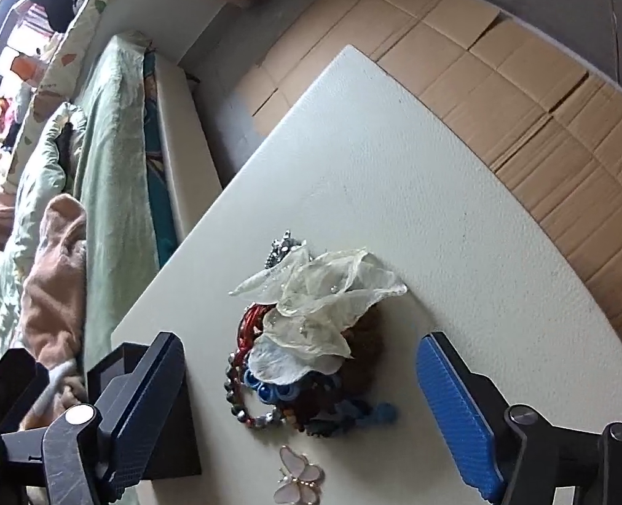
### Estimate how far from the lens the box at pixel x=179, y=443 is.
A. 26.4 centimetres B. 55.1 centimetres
A. 26.4 centimetres

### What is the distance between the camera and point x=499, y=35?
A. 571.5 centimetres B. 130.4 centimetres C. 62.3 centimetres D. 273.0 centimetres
C. 62.3 centimetres

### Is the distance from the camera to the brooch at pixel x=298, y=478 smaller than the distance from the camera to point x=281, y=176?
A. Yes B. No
A. Yes

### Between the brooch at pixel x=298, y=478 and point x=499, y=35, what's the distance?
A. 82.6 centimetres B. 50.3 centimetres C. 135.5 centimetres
A. 82.6 centimetres

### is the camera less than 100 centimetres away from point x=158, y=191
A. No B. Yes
B. Yes

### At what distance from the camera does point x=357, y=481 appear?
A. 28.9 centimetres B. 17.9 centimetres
B. 17.9 centimetres

